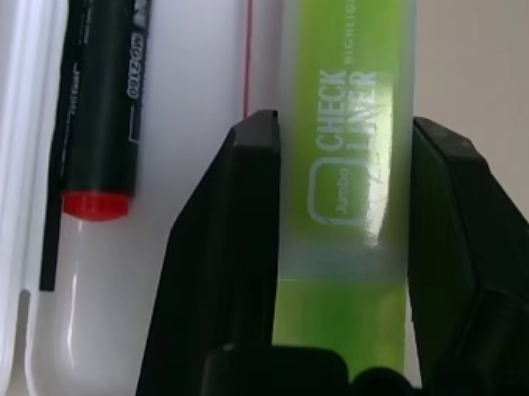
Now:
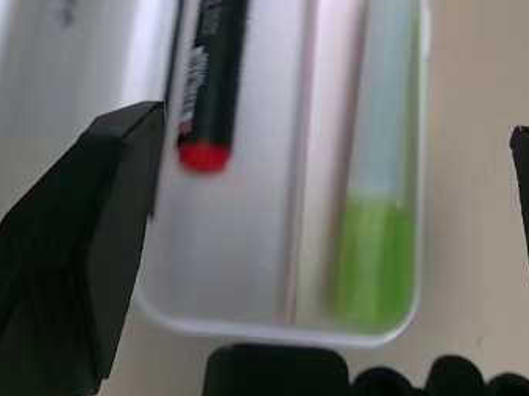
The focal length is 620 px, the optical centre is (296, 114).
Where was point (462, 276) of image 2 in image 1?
hidden
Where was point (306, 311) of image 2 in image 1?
hidden
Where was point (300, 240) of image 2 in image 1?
hidden
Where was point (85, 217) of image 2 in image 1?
on the gripper
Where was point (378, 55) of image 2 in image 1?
hidden
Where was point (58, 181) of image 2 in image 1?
on the gripper
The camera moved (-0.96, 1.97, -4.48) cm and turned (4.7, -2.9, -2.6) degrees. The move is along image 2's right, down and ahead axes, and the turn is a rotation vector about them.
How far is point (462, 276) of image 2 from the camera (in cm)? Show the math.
Match in image 1: hidden, so can't triangulate
Depth by eye ≈ 18.9 cm
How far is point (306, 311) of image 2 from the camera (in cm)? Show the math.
Match in image 1: hidden, so can't triangulate
Depth by eye ≈ 18.9 cm
